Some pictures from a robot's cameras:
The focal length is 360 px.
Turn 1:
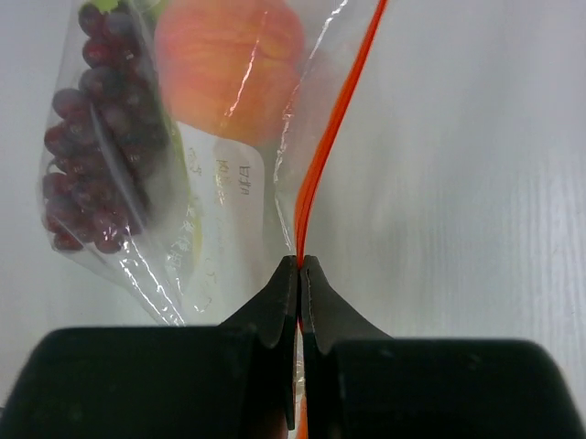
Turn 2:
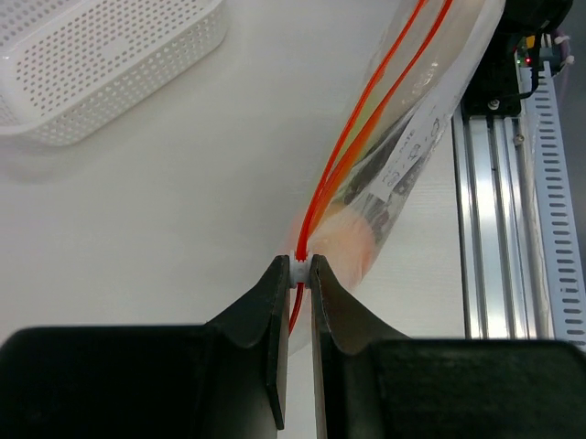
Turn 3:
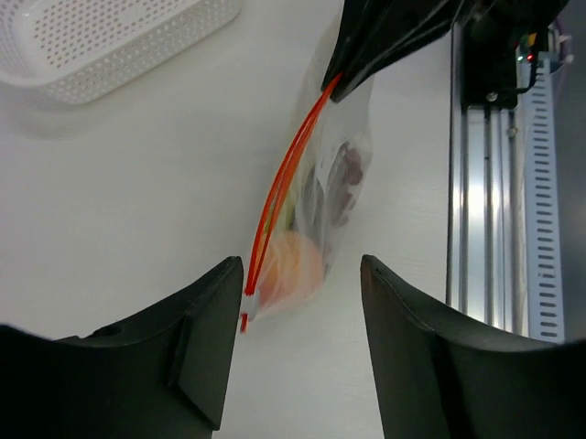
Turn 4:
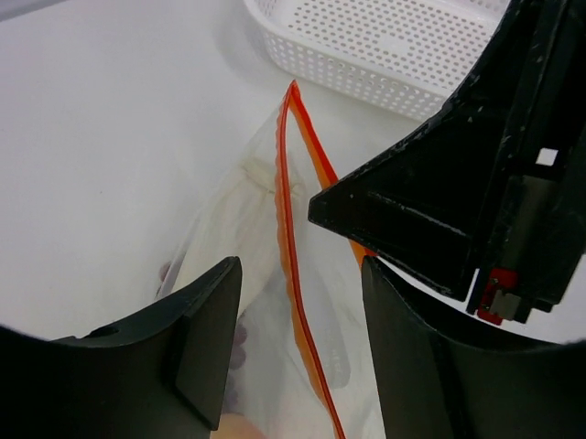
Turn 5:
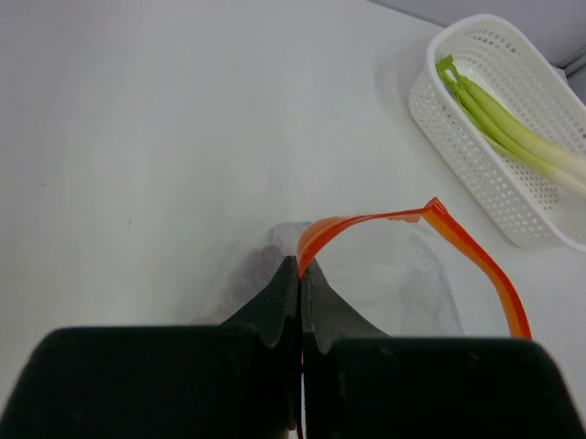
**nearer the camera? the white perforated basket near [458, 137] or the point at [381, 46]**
The white perforated basket near [458, 137]

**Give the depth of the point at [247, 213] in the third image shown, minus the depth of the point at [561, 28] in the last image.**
-21.9 cm

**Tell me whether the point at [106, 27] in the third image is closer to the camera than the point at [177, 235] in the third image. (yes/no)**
No

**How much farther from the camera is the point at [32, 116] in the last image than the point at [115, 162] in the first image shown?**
15.5 cm

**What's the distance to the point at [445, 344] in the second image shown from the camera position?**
3.3 cm

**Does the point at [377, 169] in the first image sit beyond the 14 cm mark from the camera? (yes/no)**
Yes

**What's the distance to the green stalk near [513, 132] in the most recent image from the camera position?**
52.2 cm

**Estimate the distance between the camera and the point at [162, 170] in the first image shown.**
20.4 cm

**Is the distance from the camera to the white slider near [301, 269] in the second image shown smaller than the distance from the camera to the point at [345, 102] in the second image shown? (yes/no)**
Yes

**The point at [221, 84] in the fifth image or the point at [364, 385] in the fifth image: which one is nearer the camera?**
The point at [364, 385] in the fifth image

